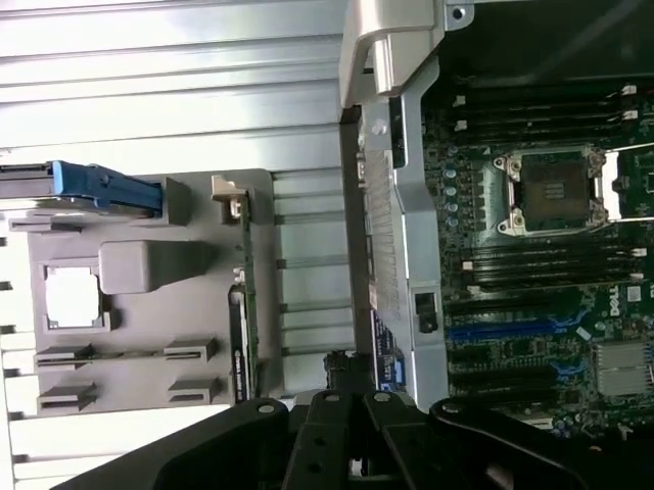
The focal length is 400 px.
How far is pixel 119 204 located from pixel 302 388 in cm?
22.2

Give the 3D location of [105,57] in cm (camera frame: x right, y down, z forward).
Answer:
(-19.9, -17.4, 35.9)

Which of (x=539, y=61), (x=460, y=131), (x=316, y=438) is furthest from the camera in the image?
(x=460, y=131)

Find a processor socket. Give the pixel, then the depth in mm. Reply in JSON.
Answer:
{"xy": [552, 188], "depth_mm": 346}

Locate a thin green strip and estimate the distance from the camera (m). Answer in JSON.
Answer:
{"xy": [243, 305], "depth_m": 0.284}

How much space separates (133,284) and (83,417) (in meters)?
0.235

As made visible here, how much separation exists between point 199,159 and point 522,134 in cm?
28.5

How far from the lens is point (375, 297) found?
31.8cm

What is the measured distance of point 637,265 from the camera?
0.349 m

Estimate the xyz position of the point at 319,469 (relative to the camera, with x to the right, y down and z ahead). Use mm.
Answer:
(-1, 41, 75)

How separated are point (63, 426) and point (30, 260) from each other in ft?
0.511

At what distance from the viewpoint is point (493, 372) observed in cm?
35.2

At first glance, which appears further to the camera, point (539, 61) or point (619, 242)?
point (619, 242)

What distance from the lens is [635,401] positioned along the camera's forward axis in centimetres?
35.3

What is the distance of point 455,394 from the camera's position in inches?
13.87

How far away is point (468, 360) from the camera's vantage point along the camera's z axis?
1.151ft

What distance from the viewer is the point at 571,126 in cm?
34.4

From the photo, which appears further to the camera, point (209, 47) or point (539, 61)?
point (209, 47)

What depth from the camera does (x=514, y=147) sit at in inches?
13.59
